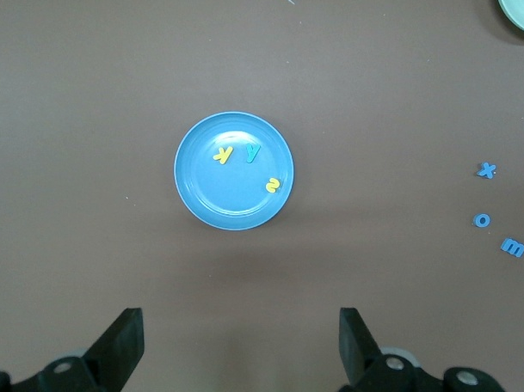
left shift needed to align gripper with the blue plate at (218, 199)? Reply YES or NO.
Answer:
YES
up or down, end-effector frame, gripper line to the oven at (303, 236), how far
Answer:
The camera can't see the oven from here.
